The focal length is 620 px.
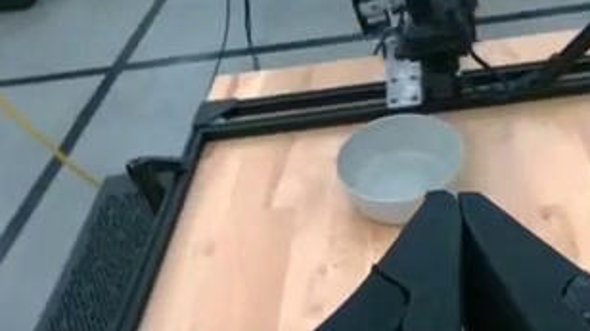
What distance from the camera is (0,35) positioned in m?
3.74

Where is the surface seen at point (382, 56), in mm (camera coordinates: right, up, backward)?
(146, 181, -1017)

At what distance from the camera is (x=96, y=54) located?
3.28 metres

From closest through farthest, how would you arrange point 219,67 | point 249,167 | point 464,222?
1. point 464,222
2. point 249,167
3. point 219,67

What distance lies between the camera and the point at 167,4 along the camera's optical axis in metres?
3.56

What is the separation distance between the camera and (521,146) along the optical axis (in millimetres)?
782

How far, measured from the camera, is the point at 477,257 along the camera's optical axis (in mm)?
82

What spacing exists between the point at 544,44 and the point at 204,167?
0.56m

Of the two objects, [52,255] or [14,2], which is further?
[14,2]

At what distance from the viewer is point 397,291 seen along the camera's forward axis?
0.227 ft

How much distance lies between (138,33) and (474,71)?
2729 mm

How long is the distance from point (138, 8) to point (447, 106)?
302.7 centimetres

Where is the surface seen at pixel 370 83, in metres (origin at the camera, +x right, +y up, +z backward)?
(0.119, 0.128, -0.955)

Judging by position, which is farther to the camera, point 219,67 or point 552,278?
point 219,67

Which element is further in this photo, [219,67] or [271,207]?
[219,67]

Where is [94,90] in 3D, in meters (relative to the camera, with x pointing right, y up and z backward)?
(-0.890, 0.345, -2.990)

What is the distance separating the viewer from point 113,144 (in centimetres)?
261.9

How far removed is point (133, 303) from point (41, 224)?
1.74 meters

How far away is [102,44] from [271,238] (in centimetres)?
281.6

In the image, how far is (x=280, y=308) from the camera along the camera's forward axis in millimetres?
702

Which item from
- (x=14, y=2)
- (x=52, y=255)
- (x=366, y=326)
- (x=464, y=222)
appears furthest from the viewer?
(x=14, y=2)

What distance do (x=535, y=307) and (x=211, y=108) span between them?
95.4 cm

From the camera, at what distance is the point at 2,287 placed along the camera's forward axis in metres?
2.15
